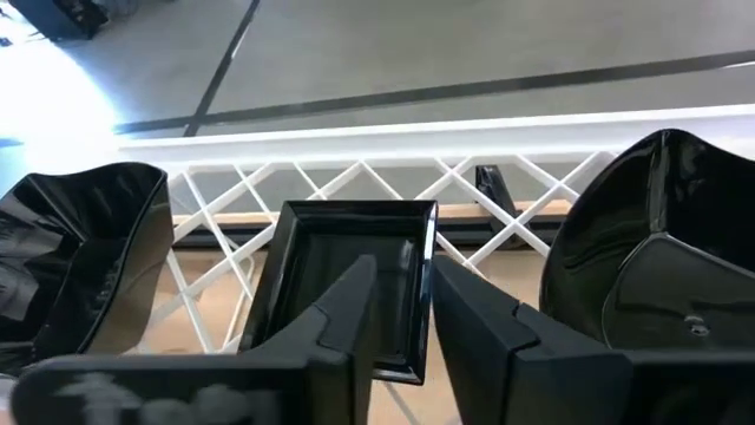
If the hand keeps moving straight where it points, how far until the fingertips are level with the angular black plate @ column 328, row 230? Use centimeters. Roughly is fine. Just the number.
5
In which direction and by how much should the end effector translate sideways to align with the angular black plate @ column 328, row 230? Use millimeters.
left: 30
